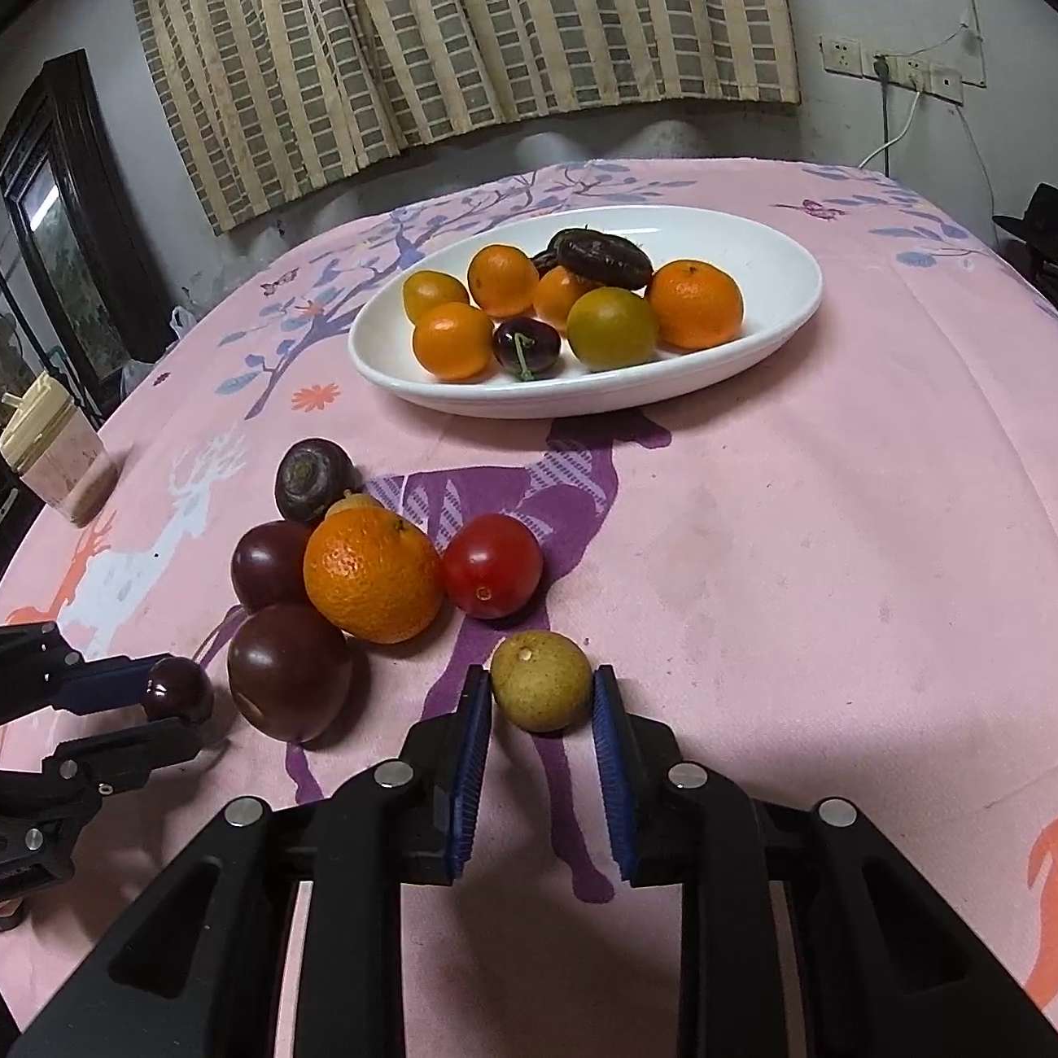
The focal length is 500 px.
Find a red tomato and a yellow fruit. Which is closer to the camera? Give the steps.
Red tomato: pixel (491, 565), depth ≈ 13.5 cm
Yellow fruit: pixel (540, 679), depth ≈ 11.4 cm
Depths: 11.4 < 13.5
Closer to the camera: yellow fruit
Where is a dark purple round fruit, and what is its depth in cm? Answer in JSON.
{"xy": [313, 478], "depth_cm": 18.6}
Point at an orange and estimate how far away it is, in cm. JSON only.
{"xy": [373, 574], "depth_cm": 12.9}
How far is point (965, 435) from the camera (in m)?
0.14
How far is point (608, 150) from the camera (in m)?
0.79
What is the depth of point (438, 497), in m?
0.18
